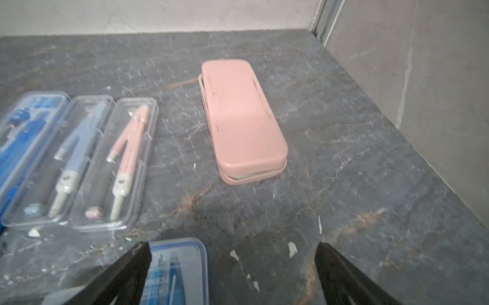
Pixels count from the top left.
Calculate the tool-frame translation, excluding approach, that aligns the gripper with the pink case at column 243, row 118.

0.2 inches right; 1.4 inches up

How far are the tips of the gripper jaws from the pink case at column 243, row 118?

4.8 inches

